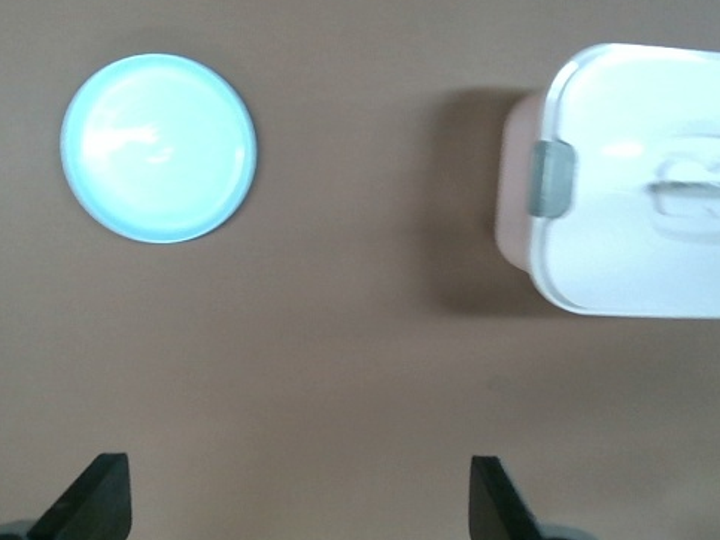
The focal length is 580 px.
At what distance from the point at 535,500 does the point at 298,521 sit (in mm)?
302

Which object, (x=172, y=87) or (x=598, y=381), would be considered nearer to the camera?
(x=172, y=87)

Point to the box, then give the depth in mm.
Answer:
[667, 181], 527 mm

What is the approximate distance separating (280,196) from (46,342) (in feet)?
0.95

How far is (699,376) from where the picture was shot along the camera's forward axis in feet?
2.49

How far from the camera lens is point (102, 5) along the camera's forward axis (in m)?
0.55

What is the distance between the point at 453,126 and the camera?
25.20 inches

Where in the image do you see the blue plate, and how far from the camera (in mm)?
(160, 149), 575 mm

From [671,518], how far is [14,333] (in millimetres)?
848

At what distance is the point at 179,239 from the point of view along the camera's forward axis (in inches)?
23.01

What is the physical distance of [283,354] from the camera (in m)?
0.65

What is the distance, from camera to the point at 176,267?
0.61m

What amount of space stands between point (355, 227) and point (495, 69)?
9.12 inches

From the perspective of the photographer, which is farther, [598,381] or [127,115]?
[598,381]

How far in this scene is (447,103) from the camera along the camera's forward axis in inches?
24.98

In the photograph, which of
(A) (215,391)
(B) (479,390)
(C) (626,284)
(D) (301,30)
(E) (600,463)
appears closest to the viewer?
(C) (626,284)

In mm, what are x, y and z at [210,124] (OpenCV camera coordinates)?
(-152, -148, 581)

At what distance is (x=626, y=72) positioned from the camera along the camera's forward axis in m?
0.50

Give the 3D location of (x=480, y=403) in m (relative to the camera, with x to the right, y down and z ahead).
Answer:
(0.145, 0.161, 0.703)
